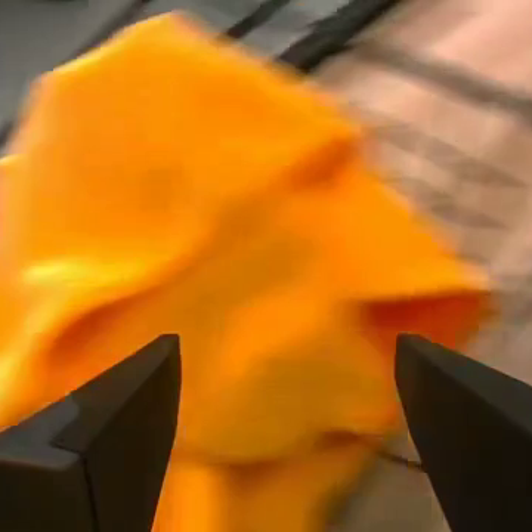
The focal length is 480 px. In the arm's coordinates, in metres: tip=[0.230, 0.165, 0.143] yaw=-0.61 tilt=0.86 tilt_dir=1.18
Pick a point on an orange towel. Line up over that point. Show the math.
Orange towel: at (198, 219)
Spot straight below the gripper: (322, 411)
Gap right in the image: about -0.030 m
Gap up in the image: about 0.051 m
Image right, in the arm's axes = (cos(yaw), sin(yaw)) = (cos(-0.61), sin(-0.61)) = (0.820, -0.573)
Image up, in the arm's axes = (-sin(yaw), cos(yaw)) = (0.573, 0.820)
Move = gap right * image right + gap up * image up = -0.030 * (0.820, -0.573) + 0.051 * (0.573, 0.820) = (0.005, 0.059) m
New position = tip + move = (0.230, 0.165) + (0.005, 0.059) = (0.235, 0.224) m
Length of the move = sqrt(0.005^2 + 0.059^2) = 0.059 m
Lined up before moving (within 0.02 m)? 0.059 >= 0.02, so no
